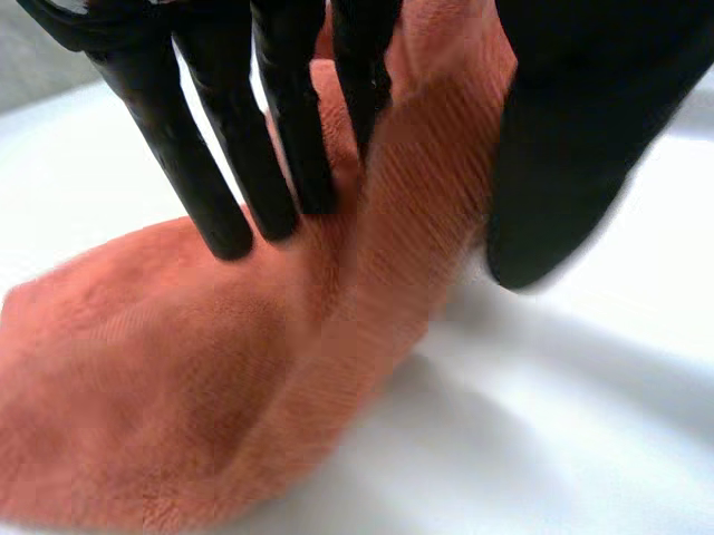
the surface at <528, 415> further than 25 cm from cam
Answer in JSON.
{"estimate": false}

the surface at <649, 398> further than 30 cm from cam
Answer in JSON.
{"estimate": false}

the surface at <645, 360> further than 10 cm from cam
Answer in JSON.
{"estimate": true}

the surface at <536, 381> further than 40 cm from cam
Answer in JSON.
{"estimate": false}

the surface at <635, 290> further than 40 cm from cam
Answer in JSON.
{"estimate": false}

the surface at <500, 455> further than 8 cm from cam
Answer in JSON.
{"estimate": true}

